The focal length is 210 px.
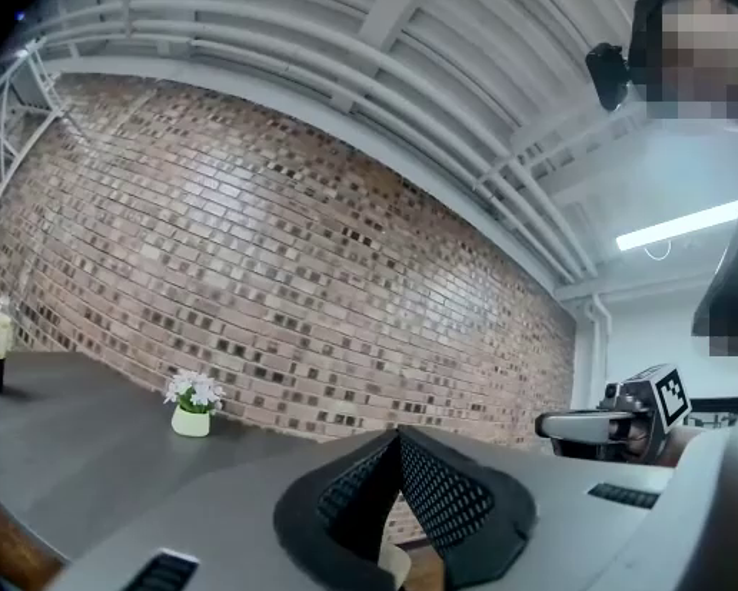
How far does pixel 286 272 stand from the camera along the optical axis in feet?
3.249

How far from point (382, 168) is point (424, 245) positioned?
58.8 cm

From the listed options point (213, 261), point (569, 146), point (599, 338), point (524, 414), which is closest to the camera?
point (213, 261)

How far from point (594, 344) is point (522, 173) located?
89.59 inches

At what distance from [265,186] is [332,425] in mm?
1214

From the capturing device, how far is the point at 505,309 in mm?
1536

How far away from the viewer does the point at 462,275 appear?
1407 millimetres

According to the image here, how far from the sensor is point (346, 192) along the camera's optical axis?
119.7 centimetres

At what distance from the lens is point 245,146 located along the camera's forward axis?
1022 millimetres

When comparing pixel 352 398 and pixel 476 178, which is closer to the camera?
pixel 352 398

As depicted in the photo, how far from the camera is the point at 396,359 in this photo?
3.610 feet

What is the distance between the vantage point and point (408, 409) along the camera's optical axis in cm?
106.0

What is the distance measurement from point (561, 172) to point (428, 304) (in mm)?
1586

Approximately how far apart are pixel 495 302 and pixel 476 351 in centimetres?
45.1

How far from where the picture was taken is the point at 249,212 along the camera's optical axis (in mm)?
978

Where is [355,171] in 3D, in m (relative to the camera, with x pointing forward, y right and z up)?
(1.249, -0.099, 0.760)

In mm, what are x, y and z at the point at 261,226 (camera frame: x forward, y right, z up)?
(987, -516, 328)

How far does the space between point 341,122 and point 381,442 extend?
1.740 metres

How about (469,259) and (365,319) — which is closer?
(365,319)

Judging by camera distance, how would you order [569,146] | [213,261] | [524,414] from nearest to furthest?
1. [213,261]
2. [569,146]
3. [524,414]

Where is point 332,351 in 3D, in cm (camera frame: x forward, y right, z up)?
(99.2, -17.4, -25.8)

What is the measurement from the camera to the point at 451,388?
3.904 feet
